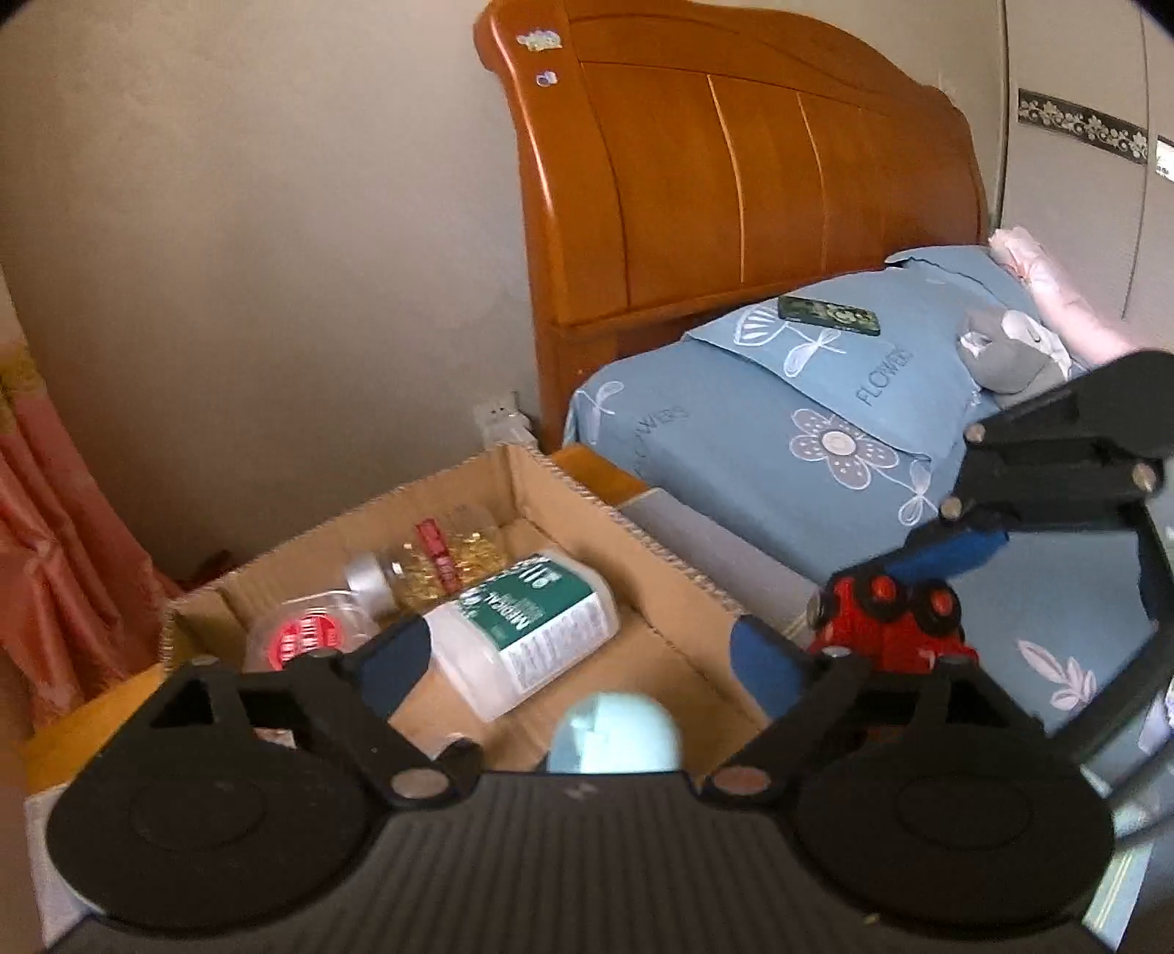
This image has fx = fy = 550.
- Does the red label at x=315, y=630 sit sideways between the white bottle at x=515, y=630 and the image's right edge?
- no
- Is the white bottle at x=515, y=630's pixel column index in the image higher than the red label at x=315, y=630's?
- yes
